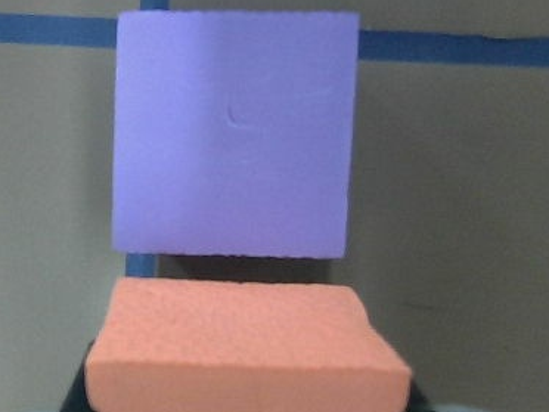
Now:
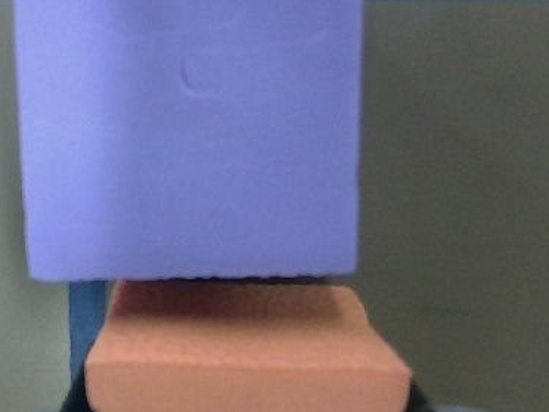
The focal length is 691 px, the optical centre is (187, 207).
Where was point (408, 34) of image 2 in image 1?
[400, 89]
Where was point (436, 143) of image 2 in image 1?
[419, 174]
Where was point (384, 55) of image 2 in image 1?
[381, 104]
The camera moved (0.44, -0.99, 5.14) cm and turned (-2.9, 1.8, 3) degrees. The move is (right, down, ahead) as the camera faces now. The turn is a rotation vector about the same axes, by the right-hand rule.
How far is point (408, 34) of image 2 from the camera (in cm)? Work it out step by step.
Match in image 1: (400, 89)
Lens distortion: small
Corrected for the turn = (400, 89) rotated by (2.9, -1.8, -3) degrees = (371, 43)
Shift in x = 371 − 408 = -37 px
Pixels from centre = 371 − 187 = 184 px
Depth = (focal length × move right − pixels from centre × move ahead) ÷ shift = (691 × 0.44 − 184 × 5.14) ÷ (-37) = (304.04 − 945.76) ÷ (-37) = -641.72 ÷ (-37) = 17.3 cm
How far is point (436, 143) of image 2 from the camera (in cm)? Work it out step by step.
Match in image 1: (419, 174)
Lens distortion: small
Corrected for the turn = (419, 174) rotated by (2.9, -1.8, -3) degrees = (393, 128)
Shift in x = 393 − 436 = -43 px
Pixels from centre = 393 − 187 = 206 px
Depth = (focal length × move right − pixels from centre × move ahead) ÷ shift = (691 × 0.44 − 206 × 5.14) ÷ (-43) = (304.04 − 1058.84) ÷ (-43) = -754.8 ÷ (-43) = 17.6 cm
